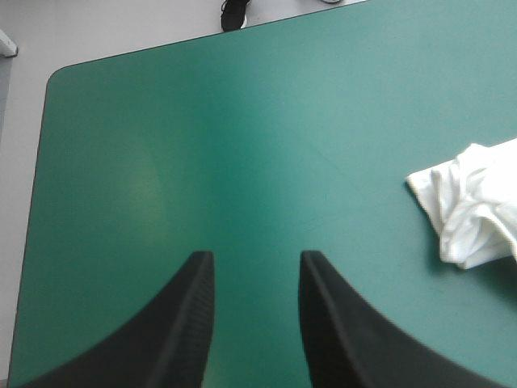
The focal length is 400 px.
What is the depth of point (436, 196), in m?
0.450
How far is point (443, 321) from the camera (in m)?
0.395
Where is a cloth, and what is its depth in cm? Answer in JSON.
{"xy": [467, 193], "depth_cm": 44.7}
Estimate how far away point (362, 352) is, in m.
0.068
